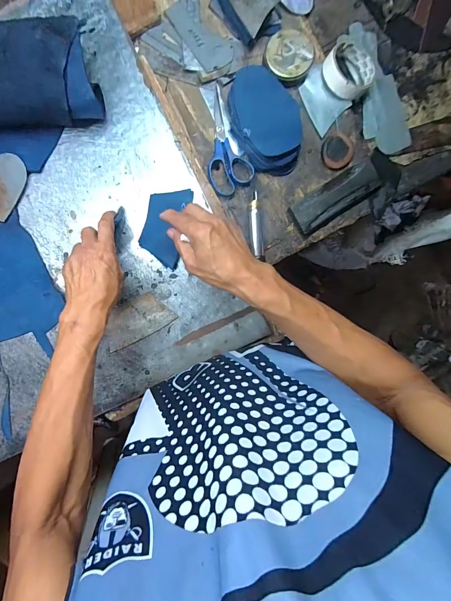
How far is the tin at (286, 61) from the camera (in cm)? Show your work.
Edge pixels: (289, 28), (289, 86)
Actual size ≈ 9.2 cm
Size in the image = 86 − 28 = 58 px
Focal length ≈ 300 px
Depth = focal length × actual size ÷ size in the image = 300 × 9.2 ÷ 58 = 47.6 cm
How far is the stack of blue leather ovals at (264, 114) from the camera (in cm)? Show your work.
Edge pixels: (257, 65), (273, 175)
Actual size ≈ 17.5 cm
Size in the image = √((273 − 257)² + (175 − 65)²) = 111 px
Depth = focal length × actual size ÷ size in the image = 300 × 17.5 ÷ 111 = 47.3 cm
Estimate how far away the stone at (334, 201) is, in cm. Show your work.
Edge pixels: (294, 224), (376, 171)
Actual size ≈ 15.9 cm
Size in the image = √((376 − 294)² + (224 − 171)²) = 98 px
Depth = focal length × actual size ÷ size in the image = 300 × 15.9 ÷ 98 = 48.7 cm
